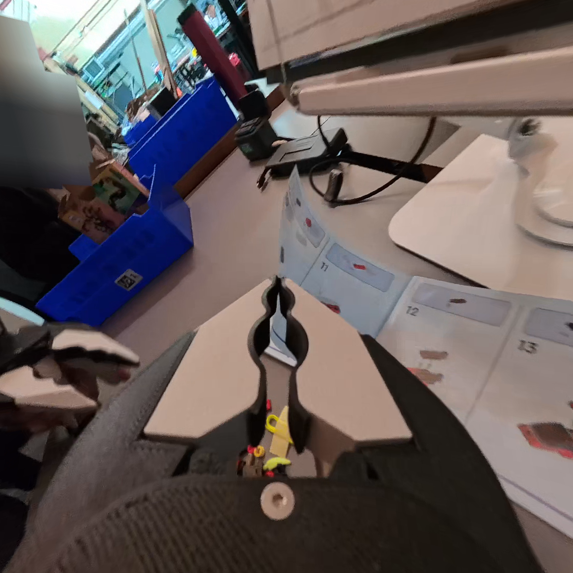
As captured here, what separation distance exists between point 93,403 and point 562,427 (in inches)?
11.37

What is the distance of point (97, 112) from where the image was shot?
4.357 metres

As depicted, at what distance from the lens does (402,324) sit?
0.203 m

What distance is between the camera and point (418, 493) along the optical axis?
53mm

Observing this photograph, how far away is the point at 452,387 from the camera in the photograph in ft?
0.539

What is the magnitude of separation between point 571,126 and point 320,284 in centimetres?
22.1

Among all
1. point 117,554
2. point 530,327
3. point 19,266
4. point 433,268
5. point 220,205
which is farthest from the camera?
point 19,266

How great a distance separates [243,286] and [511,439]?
0.276 m

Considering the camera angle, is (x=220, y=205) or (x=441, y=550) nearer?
(x=441, y=550)

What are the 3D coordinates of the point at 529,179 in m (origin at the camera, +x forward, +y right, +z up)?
(0.212, 0.172, 0.075)

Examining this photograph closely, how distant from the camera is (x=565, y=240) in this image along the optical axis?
174mm

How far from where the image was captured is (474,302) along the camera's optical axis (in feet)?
0.609

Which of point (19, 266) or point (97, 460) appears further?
point (19, 266)

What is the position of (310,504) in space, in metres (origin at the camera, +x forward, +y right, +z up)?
(0.047, 0.004, -0.038)

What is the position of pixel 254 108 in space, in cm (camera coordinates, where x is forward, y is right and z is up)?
(53.7, -5.9, 32.0)

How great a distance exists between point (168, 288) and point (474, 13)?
18.15 inches

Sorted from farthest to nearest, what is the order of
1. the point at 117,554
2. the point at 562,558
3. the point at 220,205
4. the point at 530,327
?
the point at 220,205 > the point at 530,327 > the point at 562,558 > the point at 117,554

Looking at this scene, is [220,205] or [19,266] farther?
[19,266]

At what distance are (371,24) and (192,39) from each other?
0.814 meters

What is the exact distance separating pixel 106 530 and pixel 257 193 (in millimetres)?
484

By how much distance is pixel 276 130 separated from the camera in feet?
2.027

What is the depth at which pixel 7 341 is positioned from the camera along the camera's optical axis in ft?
0.882

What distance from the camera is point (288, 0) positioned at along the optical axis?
0.160 m
